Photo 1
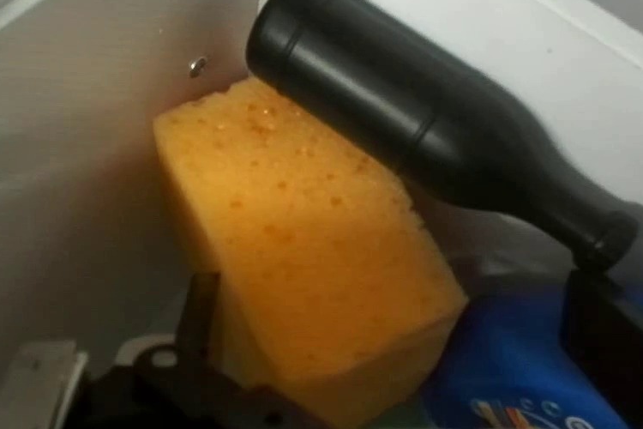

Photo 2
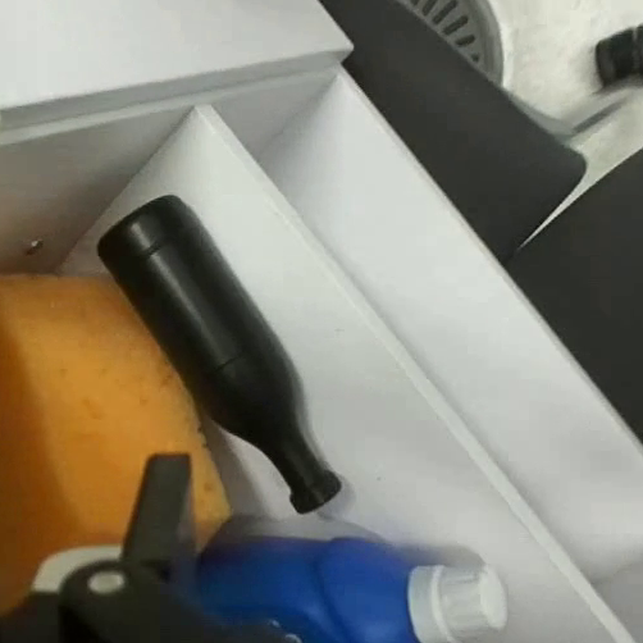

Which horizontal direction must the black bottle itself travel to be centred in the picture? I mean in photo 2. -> right
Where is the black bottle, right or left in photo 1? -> right
